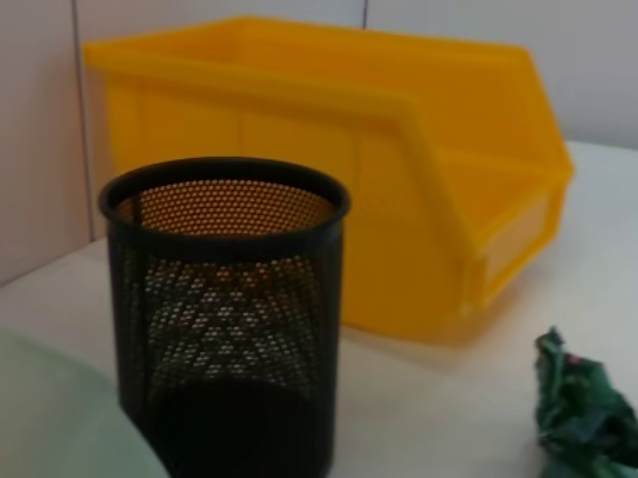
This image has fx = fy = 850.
Q1. depth from camera for pixel (396, 132)
A1. roughly 14.1 inches

Q2. Depth-wise, which is further back, pixel (498, 83) or pixel (94, 397)?
A2. pixel (498, 83)

Q3. I need the actual distance from pixel (94, 397) to pixel (280, 440), not the on-screen one.
A3. roughly 2.5 inches

Q4. Could you estimate how far pixel (309, 337) is from the camera?
A4. roughly 10.9 inches

Q5. Could you check if pixel (280, 440) is closer to the camera than 26 inches?
A5. yes

Q6. Estimate how far from the lens pixel (122, 454) is.
A6. roughly 10.0 inches

